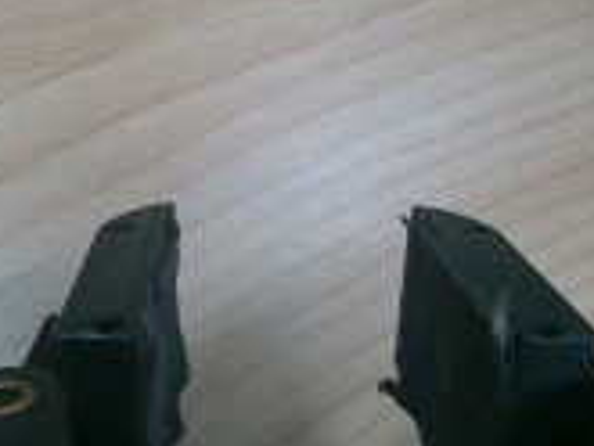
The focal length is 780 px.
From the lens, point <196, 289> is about 0.125 metres away.
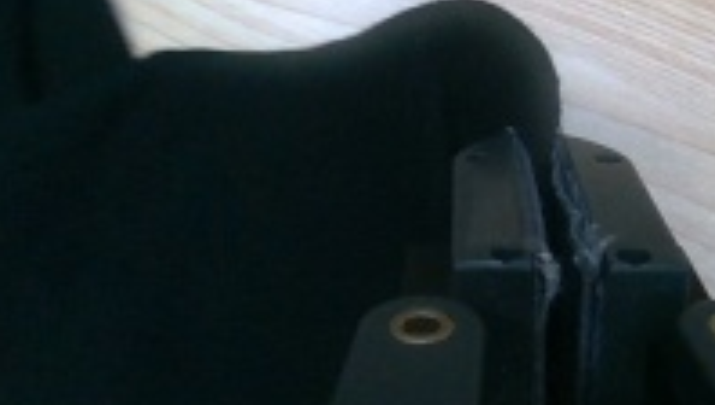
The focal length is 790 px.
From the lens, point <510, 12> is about 0.179 metres away.
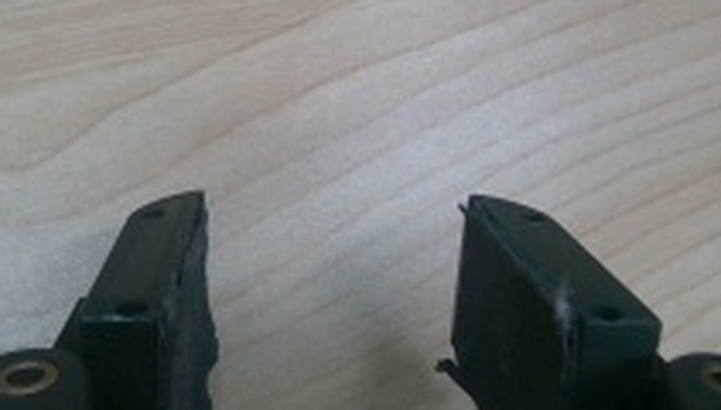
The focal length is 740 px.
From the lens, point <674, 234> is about 0.139 metres away.
